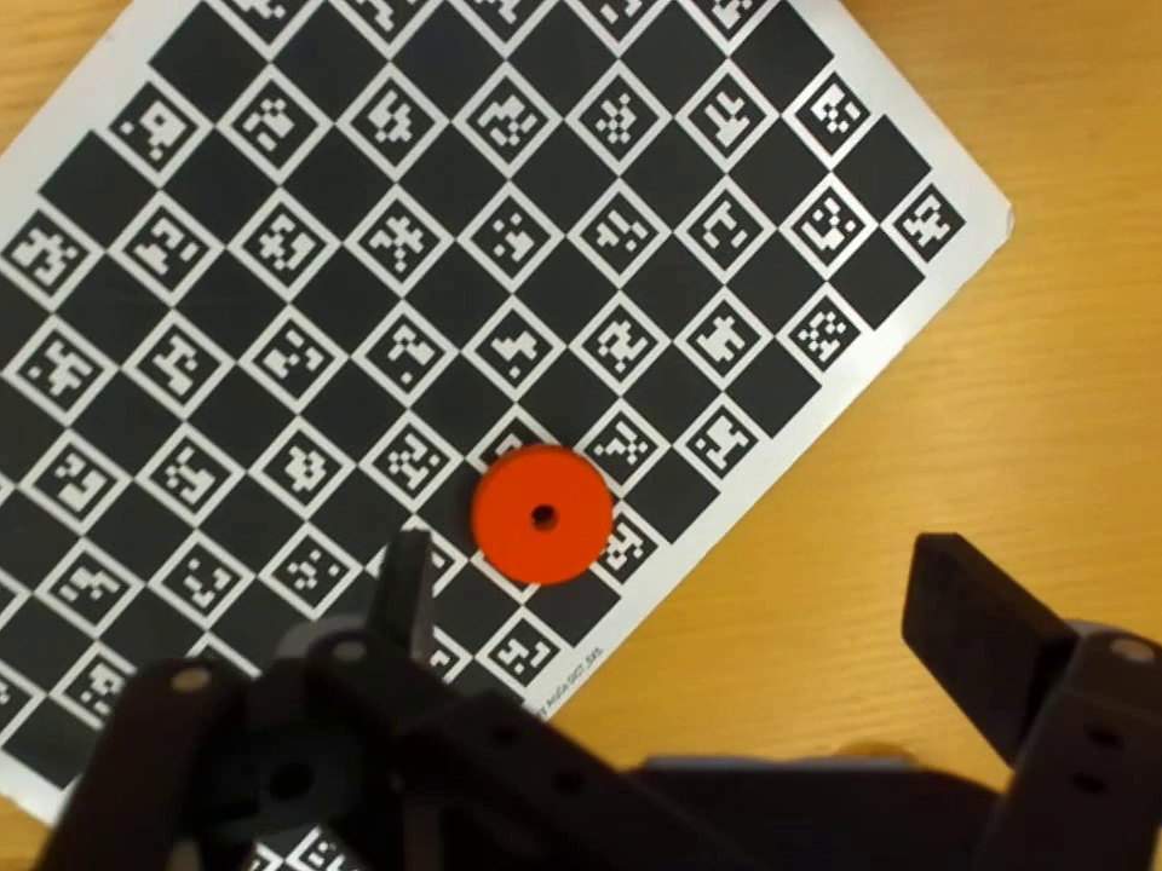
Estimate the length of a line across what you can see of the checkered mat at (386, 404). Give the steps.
Real size ≈ 19.9 cm
Opposite edges: (58, 91), (626, 634)
Apparent size = √((626 - 58)² + (634 - 91)²) = 786 px
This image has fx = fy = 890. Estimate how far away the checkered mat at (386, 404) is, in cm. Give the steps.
Distance from the camera = focal length · real size / apparent size = 890 · 19.9 / 786 = 22.5 cm
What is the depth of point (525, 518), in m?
0.230
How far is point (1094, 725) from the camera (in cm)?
9.3
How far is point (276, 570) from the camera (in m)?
0.236
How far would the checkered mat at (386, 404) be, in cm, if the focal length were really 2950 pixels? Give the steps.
Distance from the camera = focal length · real size / apparent size = 2950 · 19.9 / 786 = 74.7 cm
